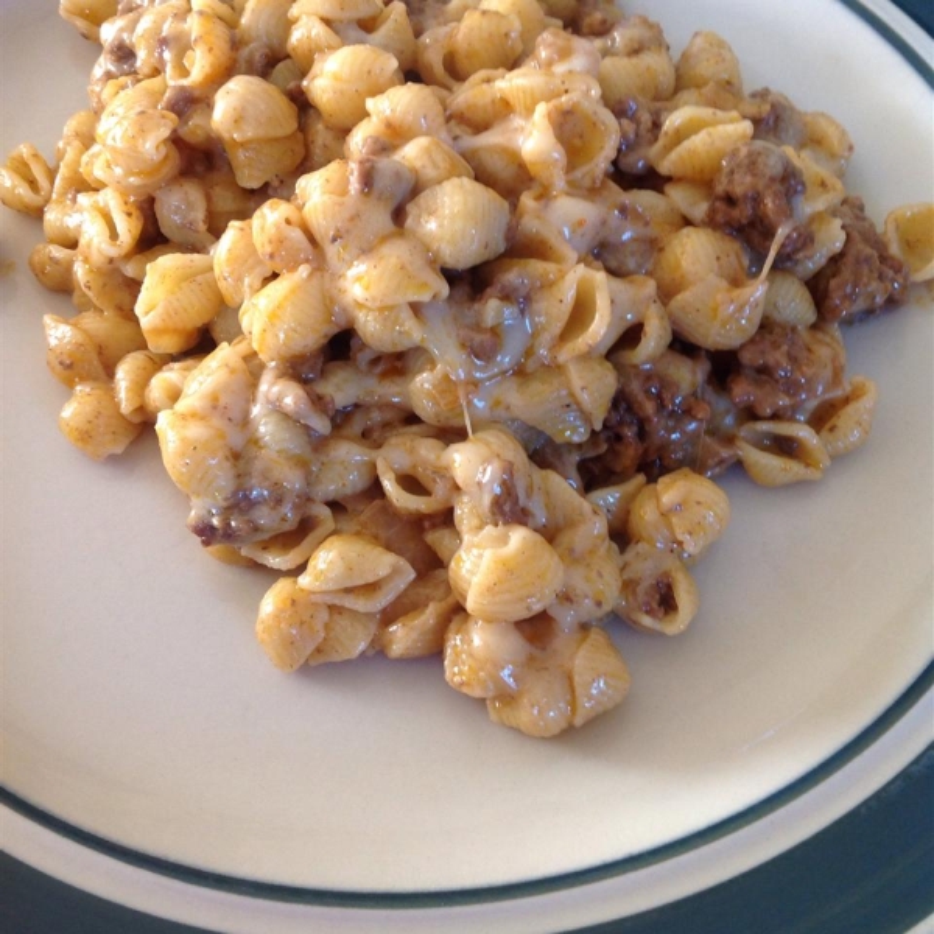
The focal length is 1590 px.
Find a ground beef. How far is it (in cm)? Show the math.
Position in the image: (646, 428)
Endpoints: (586, 484), (695, 393)
Span in pixels = sqrt((695 - 586)^2 + (484 - 393)^2) = 142 px
Physical span ≈ 2.8 cm
Depth = focal length * physical span / span in pixels = 1590 * 2.8 / 142 = 31.4 cm
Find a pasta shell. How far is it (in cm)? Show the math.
Position in the image: (506, 573)
Endpoints: (449, 576), (562, 570)
Span in pixels = sqrt((562 - 449)^2 + (576 - 570)^2) = 113 px
Physical span ≈ 2.0 cm
Depth = focal length * physical span / span in pixels = 1590 * 2.0 / 113 = 28.1 cm
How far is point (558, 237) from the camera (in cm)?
30.7
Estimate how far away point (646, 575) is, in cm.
30.4
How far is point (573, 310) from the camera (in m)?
0.309
